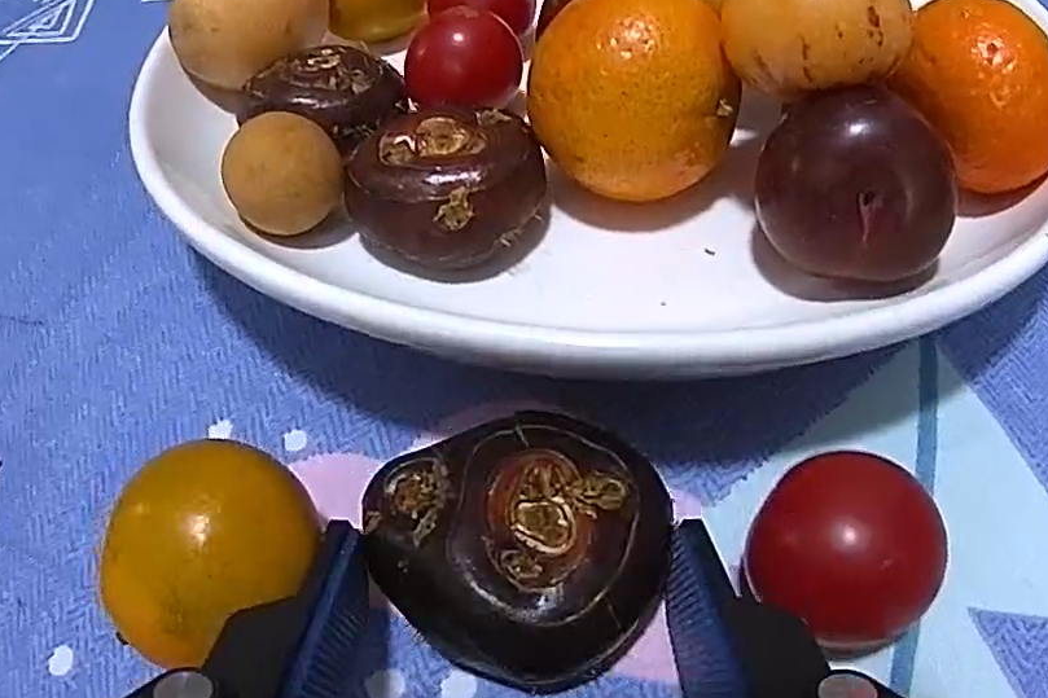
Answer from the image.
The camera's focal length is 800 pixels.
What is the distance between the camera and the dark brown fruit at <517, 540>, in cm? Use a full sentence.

The dark brown fruit at <517, 540> is at a depth of 11.3cm.

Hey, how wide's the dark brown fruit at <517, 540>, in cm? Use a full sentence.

The width of the dark brown fruit at <517, 540> is 4.2cm.

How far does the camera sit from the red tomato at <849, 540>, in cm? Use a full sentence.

From the viewpoint of this photo, the red tomato at <849, 540> is 10.3cm away.

